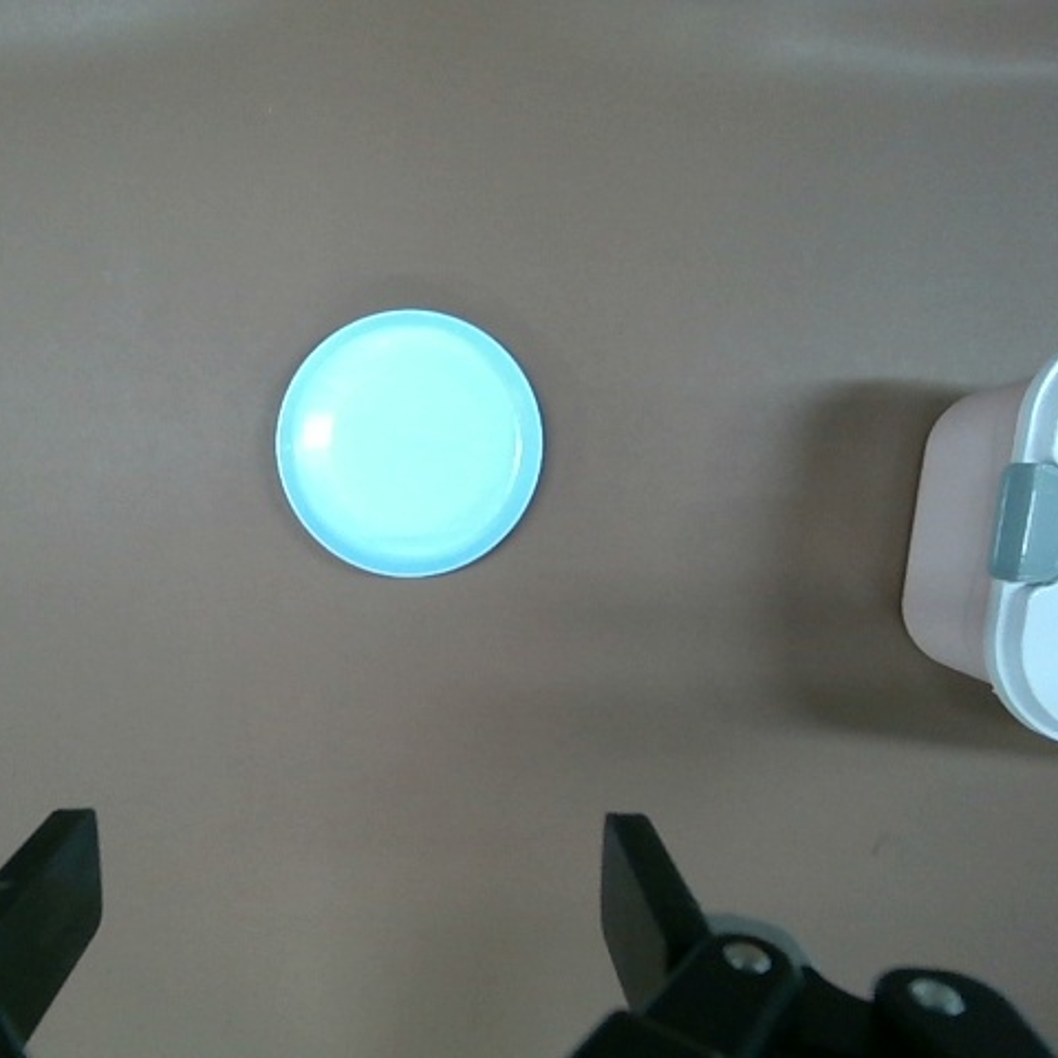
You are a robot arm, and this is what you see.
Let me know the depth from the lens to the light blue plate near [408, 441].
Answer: 24.0 in.
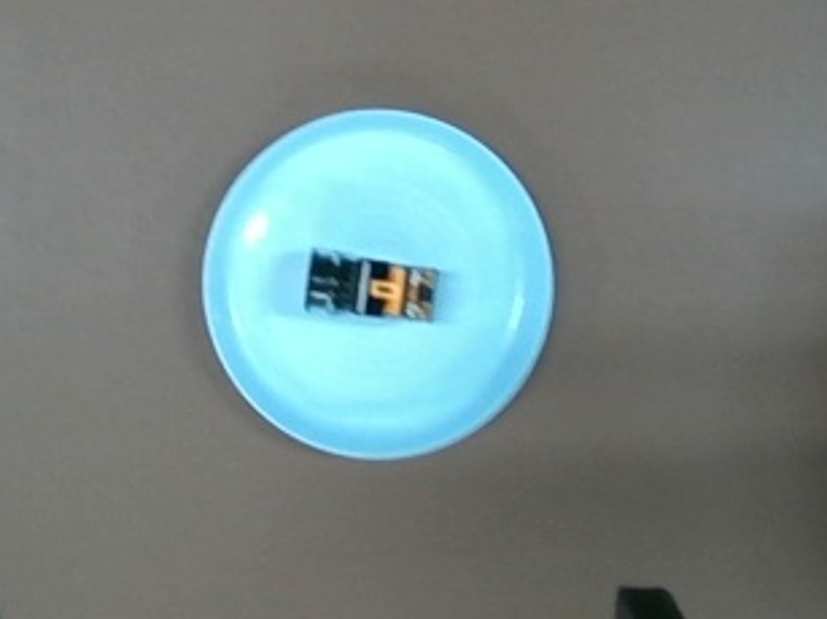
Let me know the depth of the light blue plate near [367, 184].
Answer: 22.5 in.
